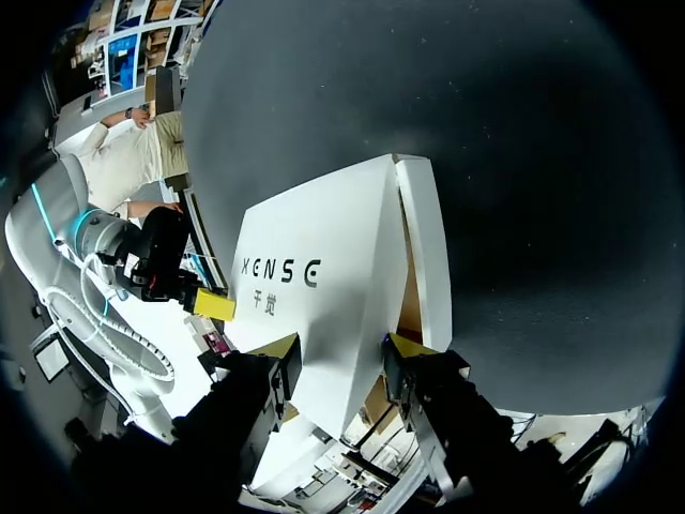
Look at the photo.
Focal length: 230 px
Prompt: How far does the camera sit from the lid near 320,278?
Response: 0.127m

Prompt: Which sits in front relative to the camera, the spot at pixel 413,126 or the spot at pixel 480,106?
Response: the spot at pixel 480,106

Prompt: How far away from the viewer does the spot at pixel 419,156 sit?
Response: 0.117m

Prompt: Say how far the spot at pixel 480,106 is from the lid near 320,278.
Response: 0.136m

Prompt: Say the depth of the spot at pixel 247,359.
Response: 0.079m

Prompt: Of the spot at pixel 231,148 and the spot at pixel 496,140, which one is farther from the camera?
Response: the spot at pixel 231,148

